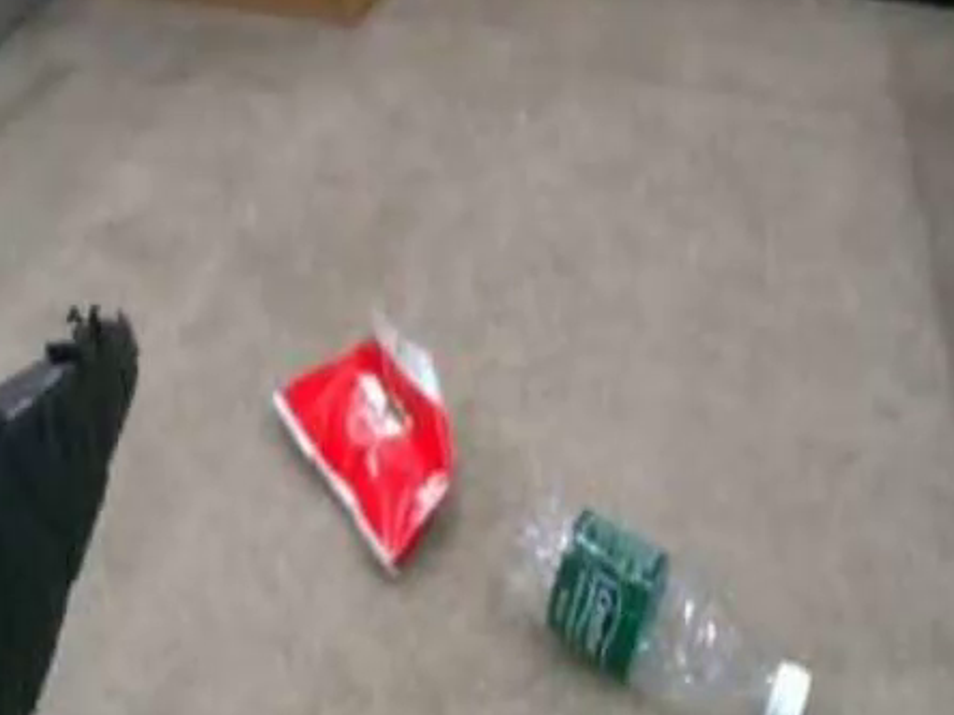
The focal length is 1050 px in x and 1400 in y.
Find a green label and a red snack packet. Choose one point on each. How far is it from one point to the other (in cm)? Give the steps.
Green label: at (604, 595), depth: about 59.2 cm
Red snack packet: at (368, 417), depth: about 71.4 cm
Gap across the image: about 16.3 cm
Depth gap = 71.4 - 59.2 = 12.2 cm
Distance = sqrt(gap across the image^2 + depth gap^2) = sqrt(16.3^2 + 12.2^2) = 20.4 cm
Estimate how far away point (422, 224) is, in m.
0.990
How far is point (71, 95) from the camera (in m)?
1.163
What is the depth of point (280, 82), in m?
1.210
